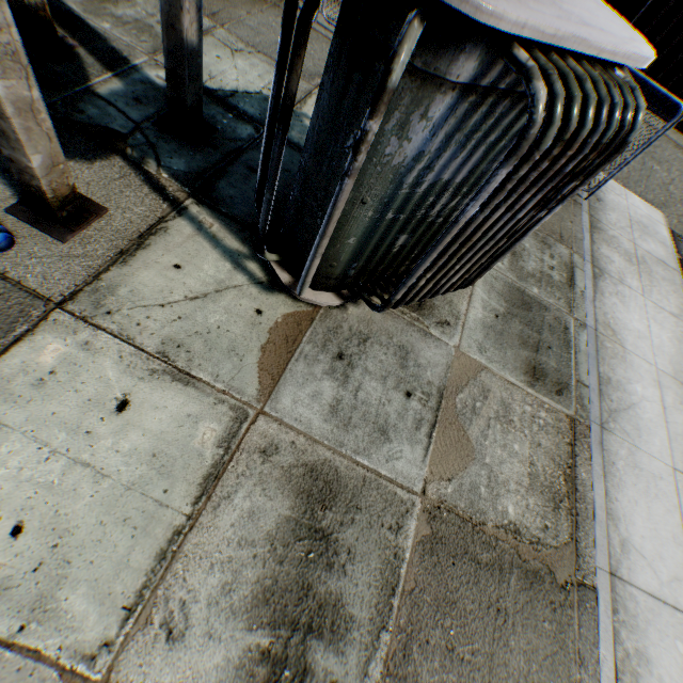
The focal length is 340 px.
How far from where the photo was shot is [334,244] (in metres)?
3.37

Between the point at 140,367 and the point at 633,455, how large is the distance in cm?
643

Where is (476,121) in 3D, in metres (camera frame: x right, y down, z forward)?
(1.02, -1.66, 2.57)

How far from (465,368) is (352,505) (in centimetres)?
234

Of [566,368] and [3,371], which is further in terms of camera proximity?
[566,368]

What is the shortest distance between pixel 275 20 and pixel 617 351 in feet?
30.2

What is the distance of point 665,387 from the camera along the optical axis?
590cm

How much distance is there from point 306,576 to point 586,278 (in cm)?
709

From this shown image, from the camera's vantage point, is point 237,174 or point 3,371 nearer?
point 3,371

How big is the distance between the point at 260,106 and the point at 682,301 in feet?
31.6

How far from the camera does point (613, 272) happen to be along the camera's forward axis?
7.12 meters

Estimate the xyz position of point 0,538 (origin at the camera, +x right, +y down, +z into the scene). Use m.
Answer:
(-2.37, 1.37, 2.37)

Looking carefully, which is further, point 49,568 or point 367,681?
point 367,681

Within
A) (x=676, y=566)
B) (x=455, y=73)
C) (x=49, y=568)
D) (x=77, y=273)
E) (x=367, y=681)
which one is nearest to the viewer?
(x=455, y=73)

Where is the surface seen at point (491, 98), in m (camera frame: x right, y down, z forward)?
(1.07, -1.73, 2.44)

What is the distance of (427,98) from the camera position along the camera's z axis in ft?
7.30

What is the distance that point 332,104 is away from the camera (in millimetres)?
2504

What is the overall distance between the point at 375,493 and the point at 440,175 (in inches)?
119

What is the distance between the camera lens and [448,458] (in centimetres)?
385

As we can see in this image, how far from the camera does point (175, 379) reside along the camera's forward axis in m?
3.23

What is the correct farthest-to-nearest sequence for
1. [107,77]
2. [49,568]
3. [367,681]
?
[107,77]
[367,681]
[49,568]

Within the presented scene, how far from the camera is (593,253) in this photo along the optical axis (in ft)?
23.7

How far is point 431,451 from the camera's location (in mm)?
3812
